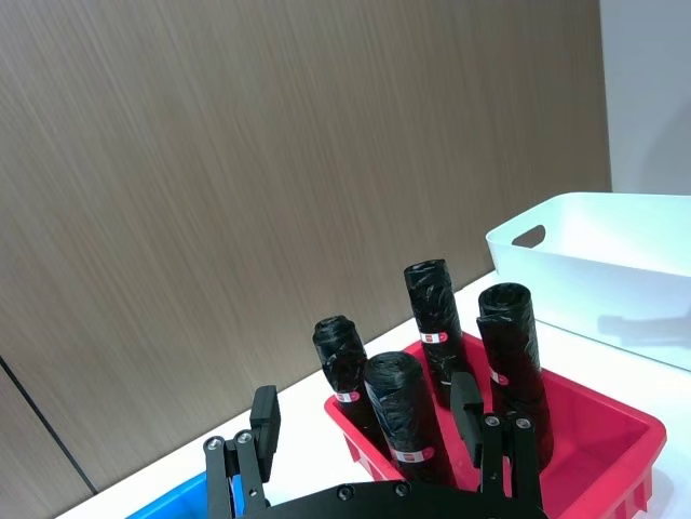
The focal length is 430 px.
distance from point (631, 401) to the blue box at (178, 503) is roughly forty-four centimetres
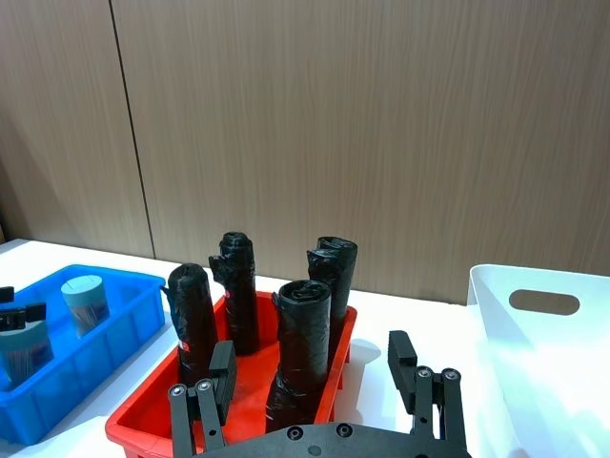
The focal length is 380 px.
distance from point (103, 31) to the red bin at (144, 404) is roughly sixty centimetres
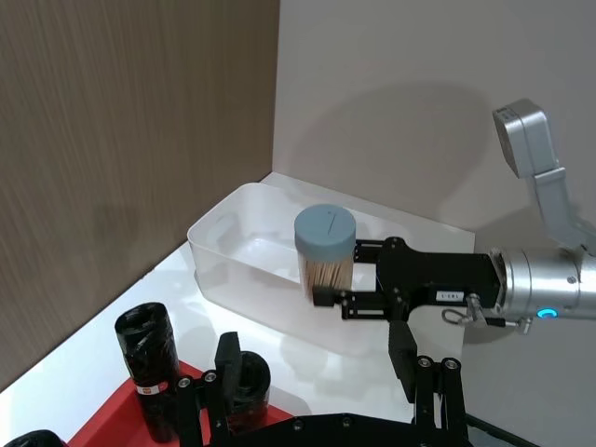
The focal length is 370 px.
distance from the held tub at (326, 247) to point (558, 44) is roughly fifty-eight centimetres
